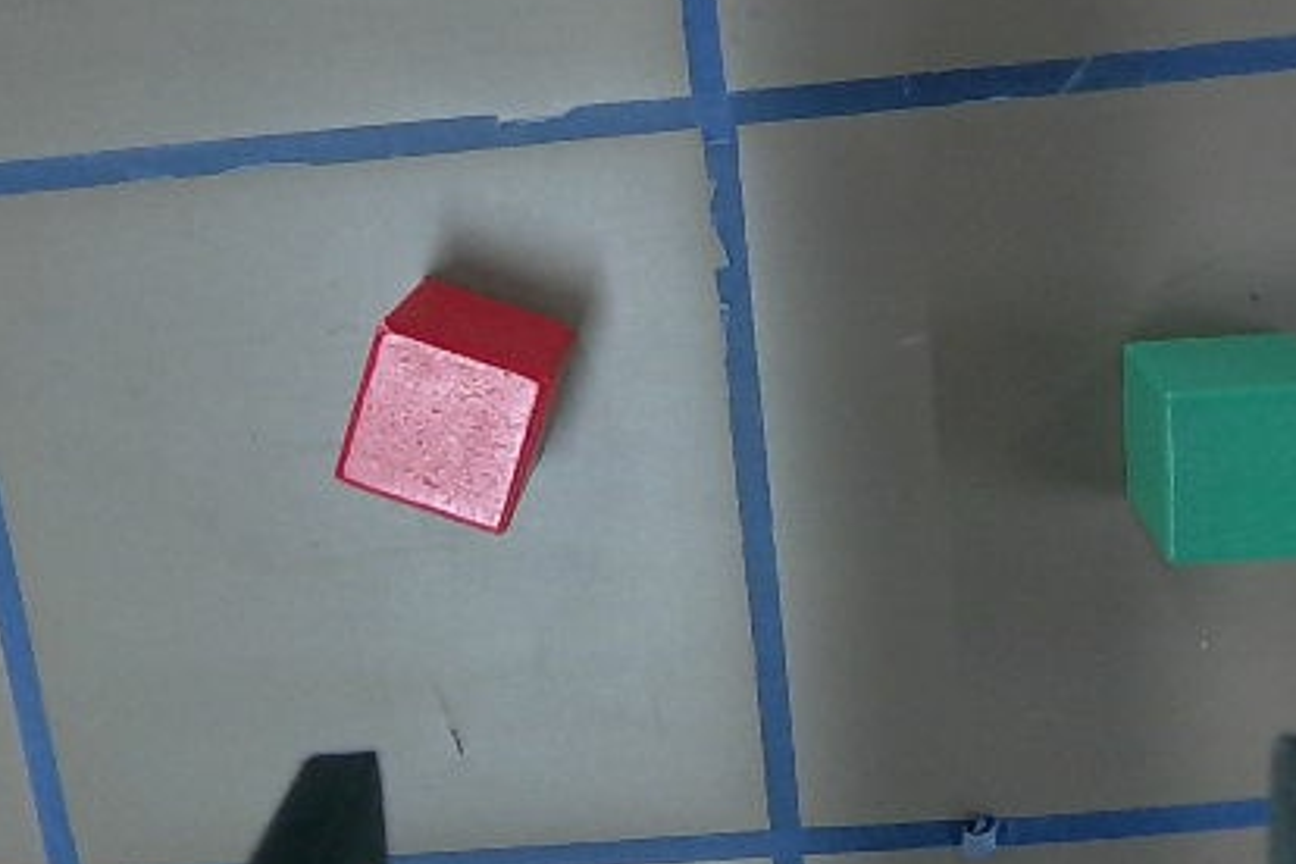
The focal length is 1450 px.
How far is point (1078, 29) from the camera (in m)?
0.406
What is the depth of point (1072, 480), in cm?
43.5
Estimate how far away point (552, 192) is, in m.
0.422
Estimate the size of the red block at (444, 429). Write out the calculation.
Actual size ≈ 6.3 cm
Opposite edges: (420, 505), (488, 300)
Size in the image = √((488 − 420)² + (505 − 300)²) = 216 px
